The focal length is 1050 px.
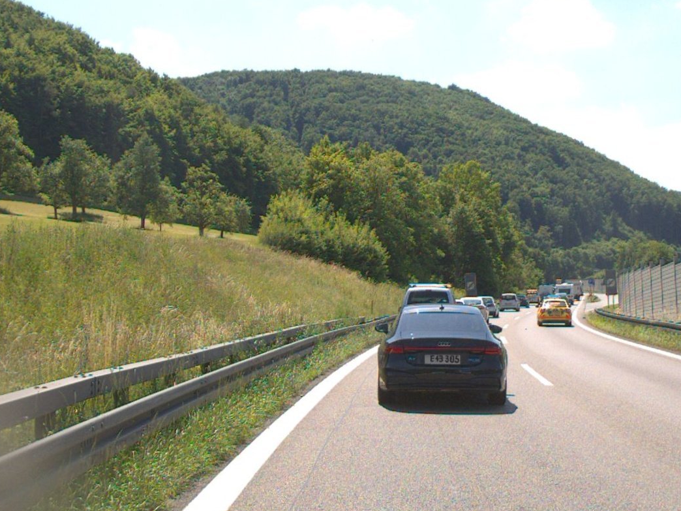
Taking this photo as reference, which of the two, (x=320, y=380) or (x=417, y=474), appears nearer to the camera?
(x=417, y=474)

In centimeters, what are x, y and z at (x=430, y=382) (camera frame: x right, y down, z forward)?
(120, 162, 1404)

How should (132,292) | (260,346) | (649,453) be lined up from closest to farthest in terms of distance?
(649,453) → (260,346) → (132,292)

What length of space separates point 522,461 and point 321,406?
17.7 ft

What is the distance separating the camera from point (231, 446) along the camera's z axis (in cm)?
1008

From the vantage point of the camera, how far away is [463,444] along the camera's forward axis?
36.4 feet

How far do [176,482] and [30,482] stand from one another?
2.35 m

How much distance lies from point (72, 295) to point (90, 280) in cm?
363

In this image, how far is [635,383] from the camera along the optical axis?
62.9ft

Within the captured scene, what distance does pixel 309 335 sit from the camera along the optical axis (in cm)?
2236

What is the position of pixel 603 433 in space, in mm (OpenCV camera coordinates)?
(3061, 1966, 12080)

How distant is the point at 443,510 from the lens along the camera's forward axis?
7589 mm

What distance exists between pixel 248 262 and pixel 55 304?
1232 inches

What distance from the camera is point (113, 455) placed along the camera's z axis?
6477 millimetres

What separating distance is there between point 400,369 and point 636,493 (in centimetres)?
615

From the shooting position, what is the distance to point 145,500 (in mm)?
7020

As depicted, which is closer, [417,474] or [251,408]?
[417,474]

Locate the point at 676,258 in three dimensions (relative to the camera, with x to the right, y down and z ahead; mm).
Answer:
(14276, 91, 44127)

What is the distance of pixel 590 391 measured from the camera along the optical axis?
1731cm

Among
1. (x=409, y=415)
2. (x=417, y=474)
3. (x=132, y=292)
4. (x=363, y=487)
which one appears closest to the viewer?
(x=363, y=487)

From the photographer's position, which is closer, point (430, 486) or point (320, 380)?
point (430, 486)

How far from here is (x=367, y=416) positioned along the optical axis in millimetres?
13802

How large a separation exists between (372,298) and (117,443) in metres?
61.5
